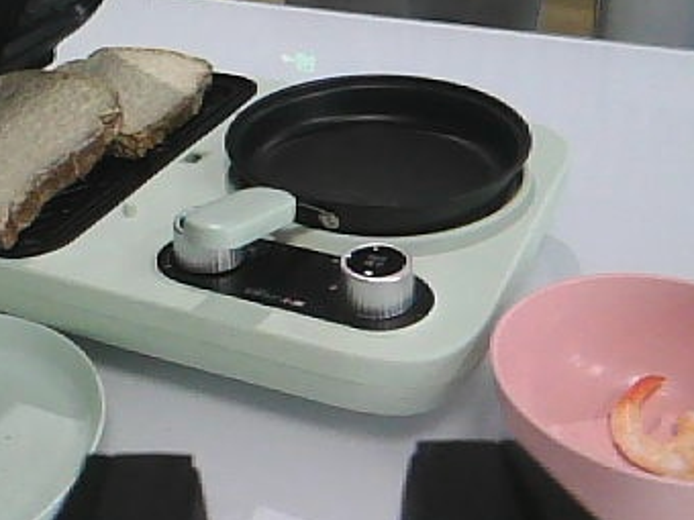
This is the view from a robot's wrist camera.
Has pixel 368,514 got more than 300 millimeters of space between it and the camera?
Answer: yes
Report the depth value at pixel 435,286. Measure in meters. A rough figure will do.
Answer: 0.45 meters
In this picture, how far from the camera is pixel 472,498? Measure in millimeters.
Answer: 103 millimeters
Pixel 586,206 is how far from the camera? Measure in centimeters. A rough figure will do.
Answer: 64 centimeters
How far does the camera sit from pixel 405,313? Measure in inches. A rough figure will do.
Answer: 17 inches
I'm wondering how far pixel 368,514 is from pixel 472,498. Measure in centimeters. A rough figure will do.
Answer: 32 centimeters
